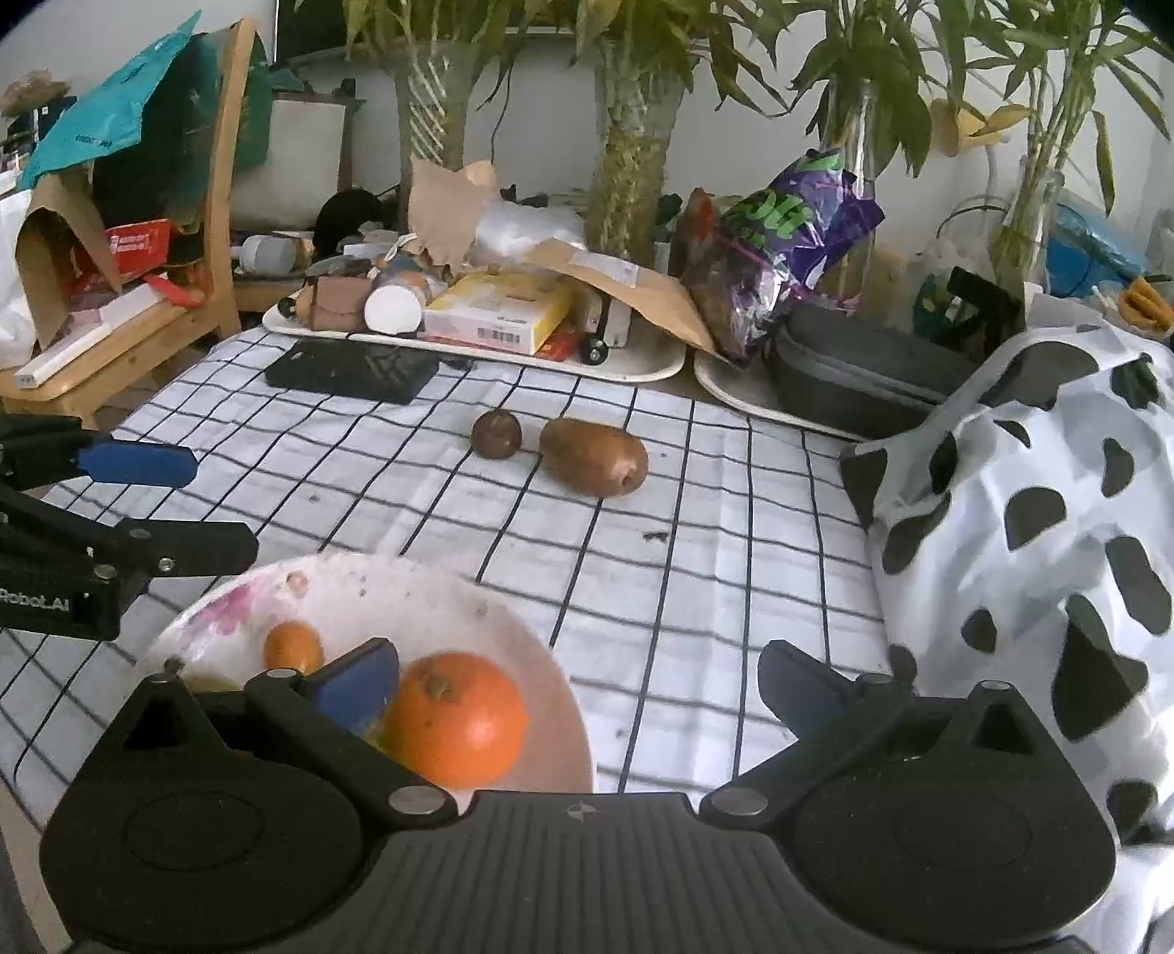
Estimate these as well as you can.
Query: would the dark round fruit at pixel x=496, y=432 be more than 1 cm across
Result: Yep
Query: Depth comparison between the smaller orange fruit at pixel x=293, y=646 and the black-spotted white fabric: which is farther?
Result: The black-spotted white fabric is further.
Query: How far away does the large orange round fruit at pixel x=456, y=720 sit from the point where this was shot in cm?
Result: About 16.5 cm from the camera.
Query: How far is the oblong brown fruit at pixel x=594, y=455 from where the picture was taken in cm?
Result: It's roughly 31.6 cm from the lens.
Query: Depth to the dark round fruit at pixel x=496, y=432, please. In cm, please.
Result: Roughly 34.7 cm from the viewpoint.
